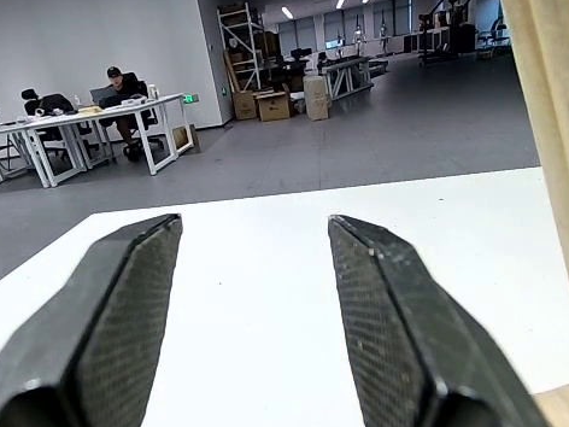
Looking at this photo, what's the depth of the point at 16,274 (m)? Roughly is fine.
The depth is 0.45 metres.

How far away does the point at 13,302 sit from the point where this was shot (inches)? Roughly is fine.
About 15 inches.

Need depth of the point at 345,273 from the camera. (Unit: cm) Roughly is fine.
Somewhere near 8 centimetres.

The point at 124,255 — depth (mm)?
About 66 millimetres from the camera.

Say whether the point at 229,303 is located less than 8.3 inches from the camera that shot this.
nope

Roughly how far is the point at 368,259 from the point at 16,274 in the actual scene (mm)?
Around 532 millimetres, point to point.

